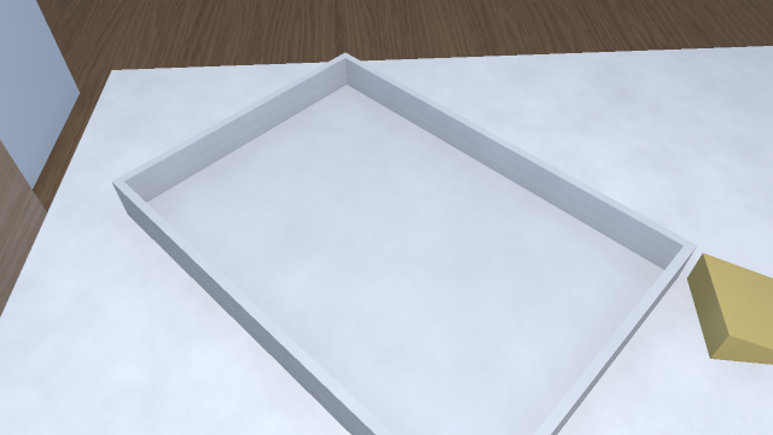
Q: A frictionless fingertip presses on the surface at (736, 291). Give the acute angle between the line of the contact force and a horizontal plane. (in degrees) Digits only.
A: 69
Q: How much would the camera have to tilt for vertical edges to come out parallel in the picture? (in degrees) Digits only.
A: 48
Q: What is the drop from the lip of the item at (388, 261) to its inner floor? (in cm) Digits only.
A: 4
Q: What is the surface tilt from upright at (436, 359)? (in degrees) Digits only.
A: 90
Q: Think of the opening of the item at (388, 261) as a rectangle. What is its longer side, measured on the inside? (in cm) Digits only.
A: 39
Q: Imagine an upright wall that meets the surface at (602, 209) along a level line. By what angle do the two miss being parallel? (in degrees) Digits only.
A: 1
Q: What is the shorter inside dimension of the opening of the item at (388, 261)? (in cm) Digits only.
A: 27
